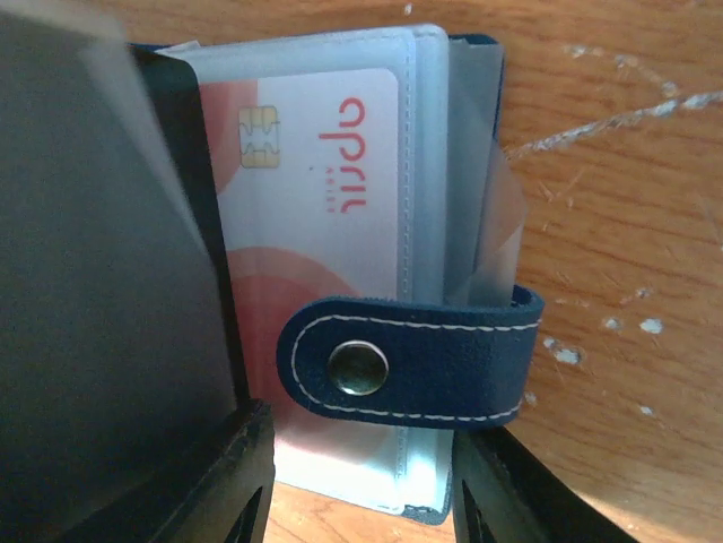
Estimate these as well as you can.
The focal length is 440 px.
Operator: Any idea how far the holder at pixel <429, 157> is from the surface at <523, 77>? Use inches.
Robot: about 0.9 in
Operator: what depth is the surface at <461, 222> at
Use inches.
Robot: about 3.0 in
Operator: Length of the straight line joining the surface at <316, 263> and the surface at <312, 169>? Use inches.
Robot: about 0.7 in
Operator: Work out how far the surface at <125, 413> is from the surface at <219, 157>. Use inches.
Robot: about 1.9 in
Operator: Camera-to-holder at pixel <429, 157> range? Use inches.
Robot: about 2.9 in
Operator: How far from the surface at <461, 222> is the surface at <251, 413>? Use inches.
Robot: about 2.1 in
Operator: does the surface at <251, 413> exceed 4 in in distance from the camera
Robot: no
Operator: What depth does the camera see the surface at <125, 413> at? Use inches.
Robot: about 2.6 in
